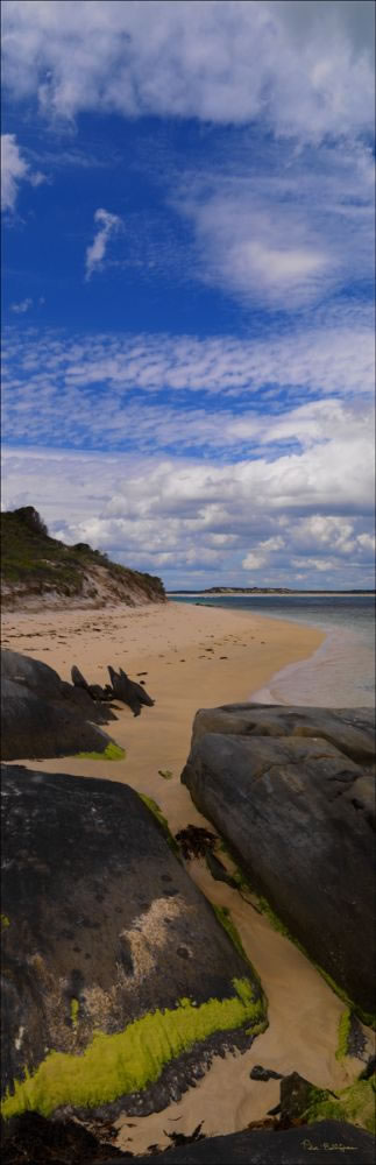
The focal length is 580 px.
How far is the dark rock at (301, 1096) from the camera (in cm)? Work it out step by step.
Opposite edges: (296, 1072), (296, 1121)
Physical span: about 23.1 cm
Span in pixels = 1121 - 1072 = 49 px
Distance = focal length * physical span / span in pixels = 580 * 23.1 / 49 = 273.4 cm
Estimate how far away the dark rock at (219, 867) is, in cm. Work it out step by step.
Opposite edges: (206, 851), (237, 890)
Physical span: about 37.6 cm
Span in pixels = sqrt((237 - 206)^2 + (890 - 851)^2) = 50 px
Distance = focal length * physical span / span in pixels = 580 * 37.6 / 50 = 436.2 cm
